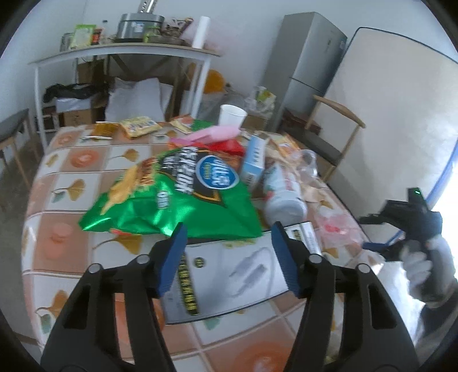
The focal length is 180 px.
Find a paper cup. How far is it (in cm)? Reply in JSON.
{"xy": [232, 114], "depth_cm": 43.1}
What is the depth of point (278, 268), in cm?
17.3
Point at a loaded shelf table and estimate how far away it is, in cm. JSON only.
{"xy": [123, 51], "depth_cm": 55.5}
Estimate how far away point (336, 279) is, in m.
0.062
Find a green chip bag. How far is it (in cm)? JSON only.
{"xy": [172, 195], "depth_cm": 18.4}
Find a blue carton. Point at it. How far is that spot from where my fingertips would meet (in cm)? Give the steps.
Where the fingertips would meet: pixel (229, 228), depth ≈ 13.1 cm
Blue carton: pixel (253, 163), depth ≈ 26.6 cm
Ahead = object depth − fingertip depth = 26.6 − 13.1 = 13.5 cm
Right of the fingertips ≈ 3.7 cm
Down from the fingertips ≈ -6.3 cm
Distance = √(ahead² + right² + down²) = √(13.5² + 3.7² + (-6.3)²) = 15.4 cm
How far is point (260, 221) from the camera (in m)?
0.271
